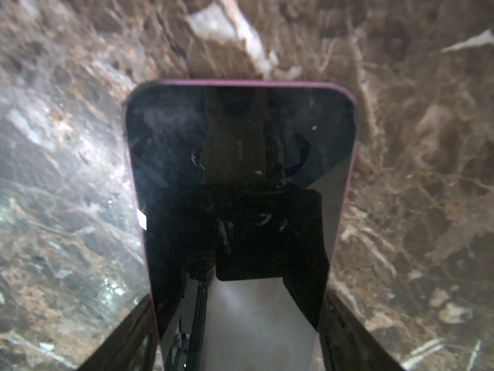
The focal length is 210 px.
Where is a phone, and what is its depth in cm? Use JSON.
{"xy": [240, 151], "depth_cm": 7.0}
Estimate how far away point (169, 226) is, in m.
0.08
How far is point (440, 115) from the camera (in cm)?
6.7
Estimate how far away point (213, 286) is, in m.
0.09
